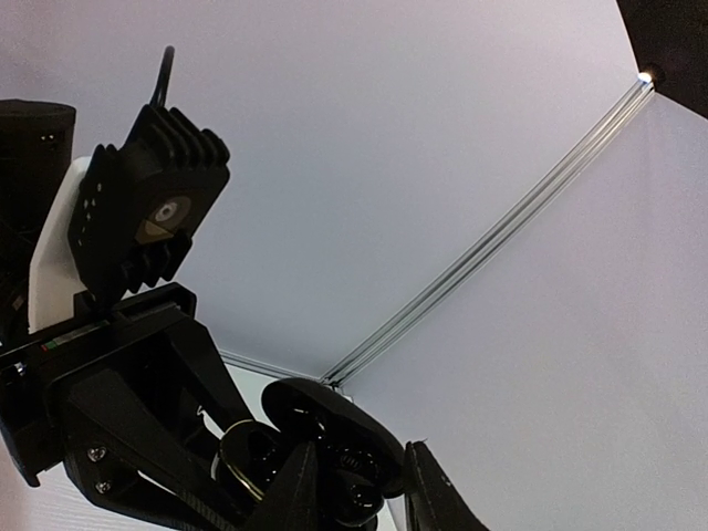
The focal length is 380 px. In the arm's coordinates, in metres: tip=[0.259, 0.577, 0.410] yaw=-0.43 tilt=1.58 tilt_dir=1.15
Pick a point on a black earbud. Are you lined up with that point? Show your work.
Black earbud: pixel (350, 488)
Spot straight below the gripper: (355, 461)
Offset right in the picture ≈ 0.000 m
Offset up in the picture ≈ -0.008 m
Picture right, in the arm's axes = (cos(yaw), sin(yaw)) = (cos(-0.43), sin(-0.43)) = (0.909, -0.417)
Picture up, in the arm's axes = (-sin(yaw), cos(yaw)) = (0.417, 0.909)
Move = offset right * picture right + offset up * picture up = 0.000 * (0.909, -0.417) + (-0.008) * (0.417, 0.909) = (-0.003, -0.007) m
Goal = tip + move = (0.259, 0.577) + (-0.003, -0.007) = (0.256, 0.570) m
Length of the move = sqrt((-0.003)^2 + (-0.007)^2) = 0.008 m
Lined up (within 0.02 m)? 0.008 < 0.02, so yes
